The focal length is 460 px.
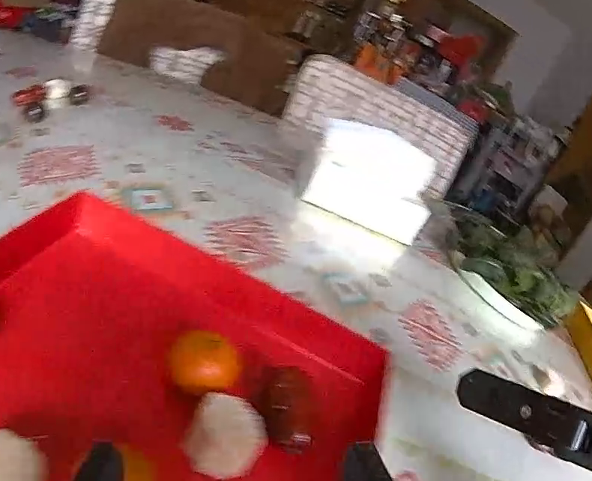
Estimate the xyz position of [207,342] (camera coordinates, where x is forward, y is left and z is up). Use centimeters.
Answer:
(22.3, 4.4, -5.1)

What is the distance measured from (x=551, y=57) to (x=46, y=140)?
5147 mm

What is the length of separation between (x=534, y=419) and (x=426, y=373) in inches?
9.04

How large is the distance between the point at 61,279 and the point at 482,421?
0.326m

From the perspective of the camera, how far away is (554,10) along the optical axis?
389.0 centimetres

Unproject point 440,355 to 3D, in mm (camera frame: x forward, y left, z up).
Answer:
(378, -127, -94)

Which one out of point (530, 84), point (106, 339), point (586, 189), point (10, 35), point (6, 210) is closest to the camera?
point (106, 339)

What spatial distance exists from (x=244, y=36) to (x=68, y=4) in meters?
2.067

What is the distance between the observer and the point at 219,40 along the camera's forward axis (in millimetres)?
903

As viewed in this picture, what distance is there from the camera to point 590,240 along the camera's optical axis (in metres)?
2.839

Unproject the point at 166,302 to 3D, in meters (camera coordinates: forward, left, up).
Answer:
(0.278, 0.081, -0.038)

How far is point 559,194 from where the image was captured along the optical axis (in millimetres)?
3516

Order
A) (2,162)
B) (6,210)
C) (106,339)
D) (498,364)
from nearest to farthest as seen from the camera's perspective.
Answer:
(106,339) < (6,210) < (2,162) < (498,364)

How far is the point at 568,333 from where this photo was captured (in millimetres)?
609

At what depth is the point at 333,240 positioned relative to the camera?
0.464 m

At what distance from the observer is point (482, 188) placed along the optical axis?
3897mm

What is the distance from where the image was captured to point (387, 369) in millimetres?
269

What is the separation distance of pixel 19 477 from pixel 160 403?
95 millimetres

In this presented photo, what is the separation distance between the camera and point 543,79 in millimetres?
4261

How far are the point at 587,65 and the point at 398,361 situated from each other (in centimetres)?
463.5

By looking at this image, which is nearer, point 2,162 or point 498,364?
point 2,162

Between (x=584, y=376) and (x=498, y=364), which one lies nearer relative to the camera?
(x=498, y=364)

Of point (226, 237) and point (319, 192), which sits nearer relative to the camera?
point (226, 237)
